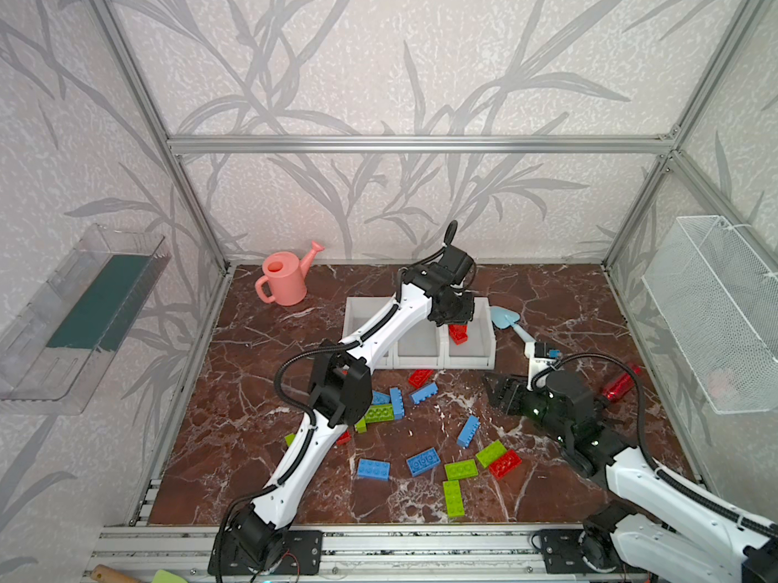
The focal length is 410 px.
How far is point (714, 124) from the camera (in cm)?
87.0
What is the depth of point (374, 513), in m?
0.798
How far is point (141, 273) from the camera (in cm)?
70.7
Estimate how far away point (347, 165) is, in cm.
103.1
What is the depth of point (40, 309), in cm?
64.9
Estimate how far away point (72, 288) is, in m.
0.713
